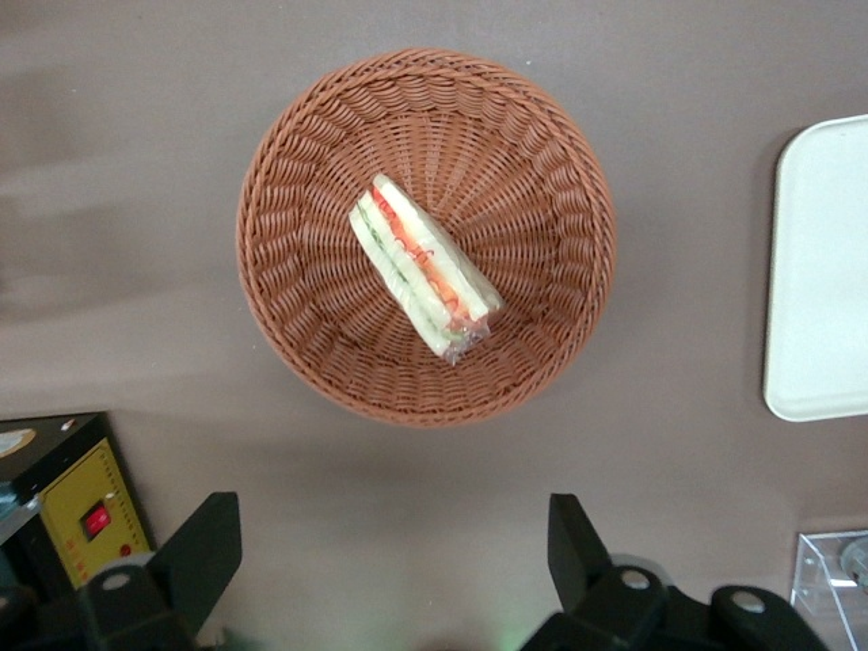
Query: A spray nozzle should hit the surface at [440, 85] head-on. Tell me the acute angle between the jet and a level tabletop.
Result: Roughly 23°.
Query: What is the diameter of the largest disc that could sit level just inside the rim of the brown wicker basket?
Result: Roughly 0.27 meters.
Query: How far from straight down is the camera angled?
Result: Roughly 20°.
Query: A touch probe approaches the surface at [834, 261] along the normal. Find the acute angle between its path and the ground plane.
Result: Roughly 90°.
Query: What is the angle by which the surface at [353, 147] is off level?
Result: Roughly 5°.
